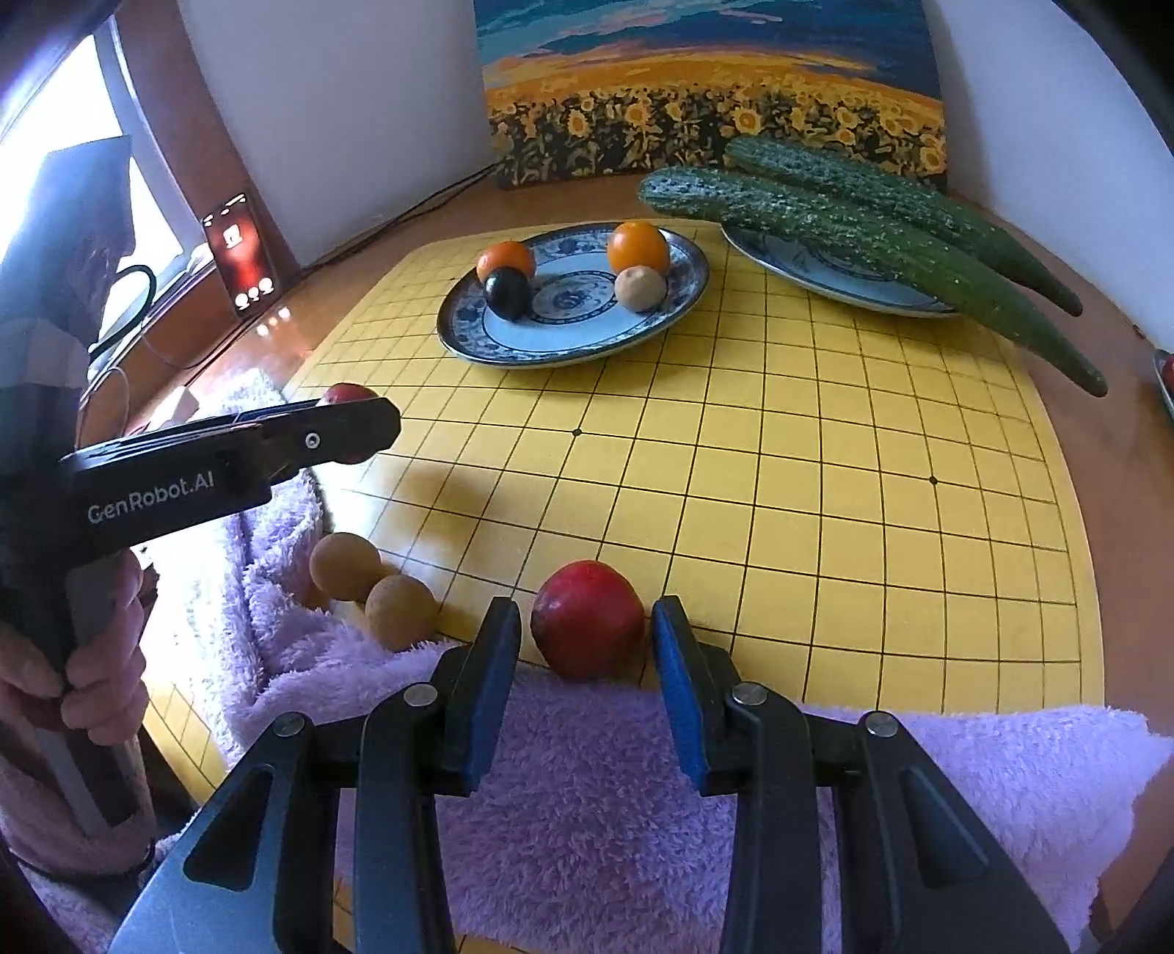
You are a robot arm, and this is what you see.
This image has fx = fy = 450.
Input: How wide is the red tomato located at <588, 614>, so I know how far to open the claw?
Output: 2.9 cm
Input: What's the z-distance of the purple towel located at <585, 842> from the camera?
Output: 8.2 cm
